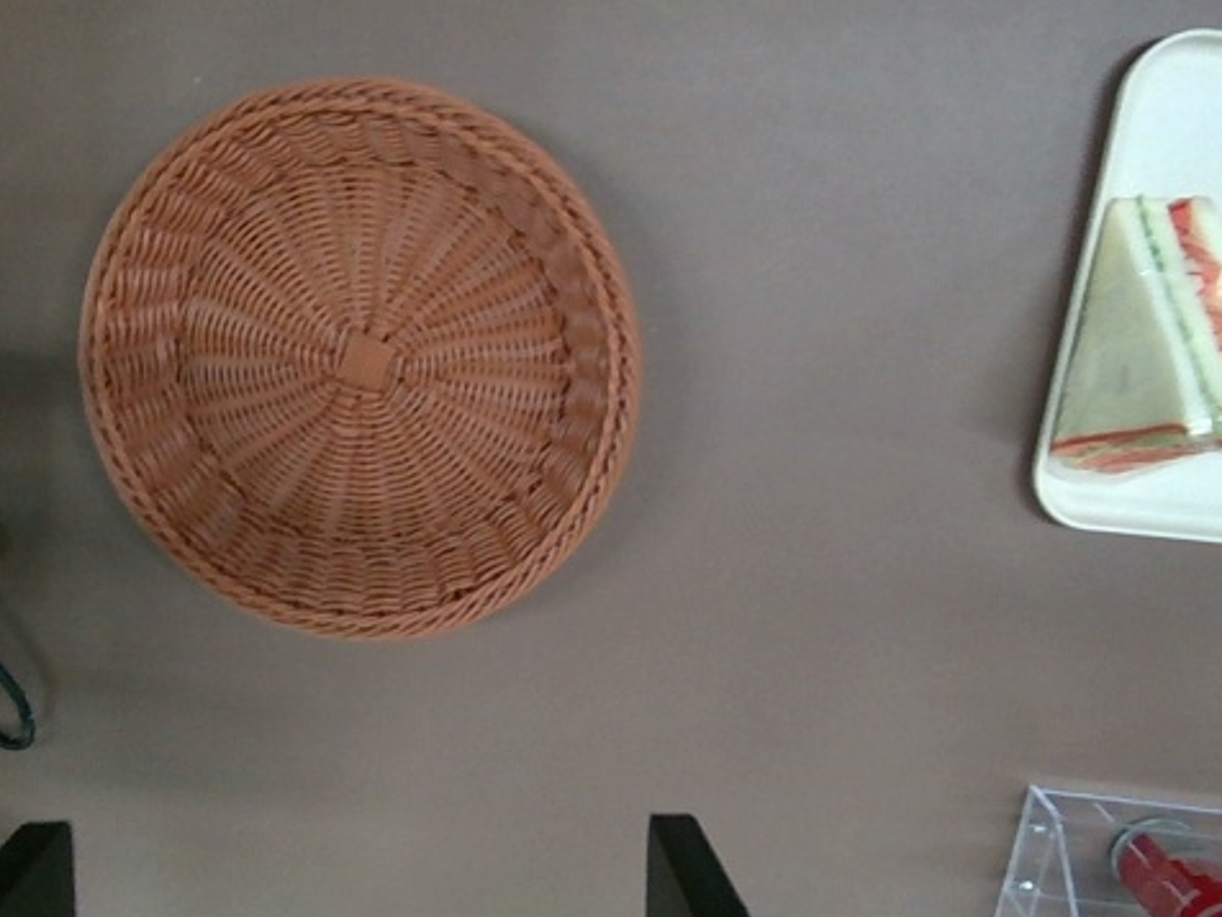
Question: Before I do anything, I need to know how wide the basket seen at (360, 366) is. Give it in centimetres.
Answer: about 29.1 cm

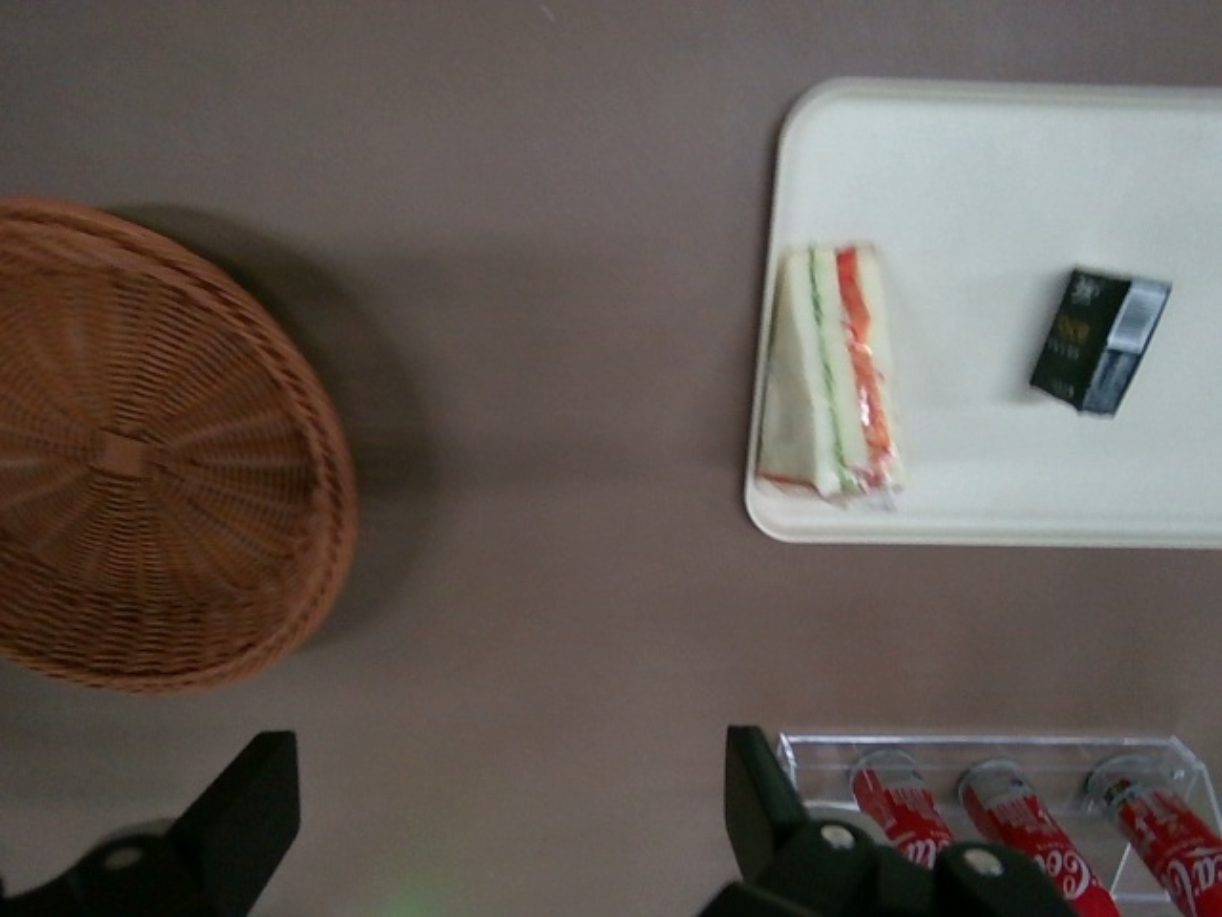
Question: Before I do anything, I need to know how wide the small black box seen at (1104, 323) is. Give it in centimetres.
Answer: about 5.2 cm

